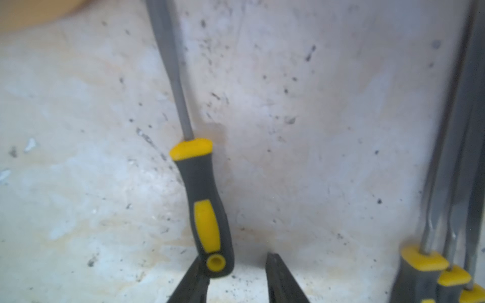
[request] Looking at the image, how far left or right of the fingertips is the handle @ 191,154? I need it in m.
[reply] 0.019 m left.
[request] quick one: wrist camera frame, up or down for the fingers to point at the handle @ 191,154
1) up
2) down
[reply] 1) up
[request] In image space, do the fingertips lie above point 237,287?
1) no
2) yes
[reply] 2) yes
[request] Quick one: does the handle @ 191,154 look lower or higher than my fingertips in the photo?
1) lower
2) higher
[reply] 2) higher
